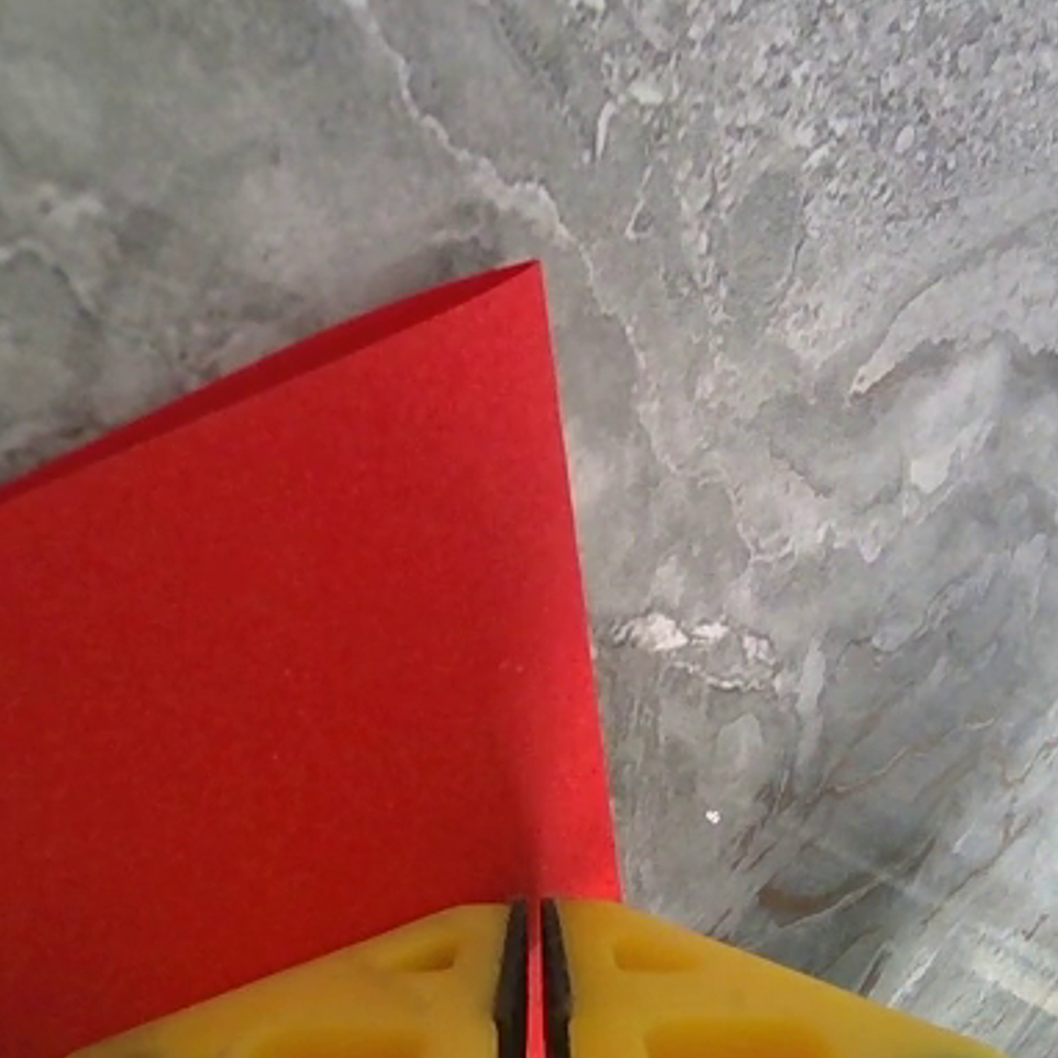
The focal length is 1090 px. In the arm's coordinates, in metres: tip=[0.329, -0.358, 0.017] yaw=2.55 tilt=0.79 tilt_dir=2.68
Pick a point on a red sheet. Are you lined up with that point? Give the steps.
Red sheet: at (217, 702)
Where the gripper would land if lowered straight down: (505, 940)
Error right in the image ≈ -0.025 m
Error up in the image ≈ 0.034 m
Image right, in the arm's axes = (cos(yaw), sin(yaw)) = (cos(2.55), sin(2.55)) = (-0.830, 0.558)
Image up, in the arm's axes = (-sin(yaw), cos(yaw)) = (-0.558, -0.830)
Move = error right × image right + error up × image up = -0.025 × (-0.830, 0.558) + 0.034 × (-0.558, -0.830) = (0.002, -0.042) m
New position = tip + move = (0.329, -0.358) + (0.002, -0.042) = (0.331, -0.400) m
Length of the move = √(0.002² + (-0.042)²) = 0.042 m
Lined up (within 0.02 m)? 0.042 ≥ 0.02, so no
